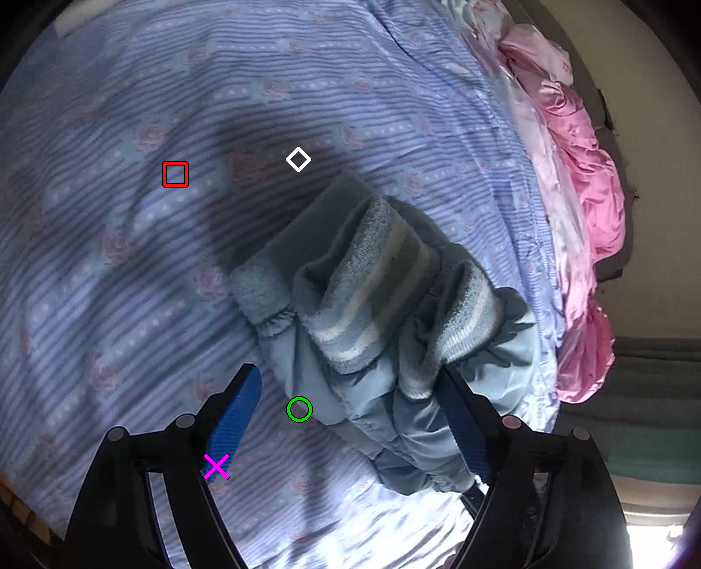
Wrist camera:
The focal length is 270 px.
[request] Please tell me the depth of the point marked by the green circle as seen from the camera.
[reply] 163 mm
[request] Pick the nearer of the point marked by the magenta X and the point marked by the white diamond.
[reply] the point marked by the magenta X
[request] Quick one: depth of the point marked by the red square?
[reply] 113 mm
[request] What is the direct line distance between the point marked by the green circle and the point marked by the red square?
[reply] 161 mm
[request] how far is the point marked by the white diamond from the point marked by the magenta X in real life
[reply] 165 mm
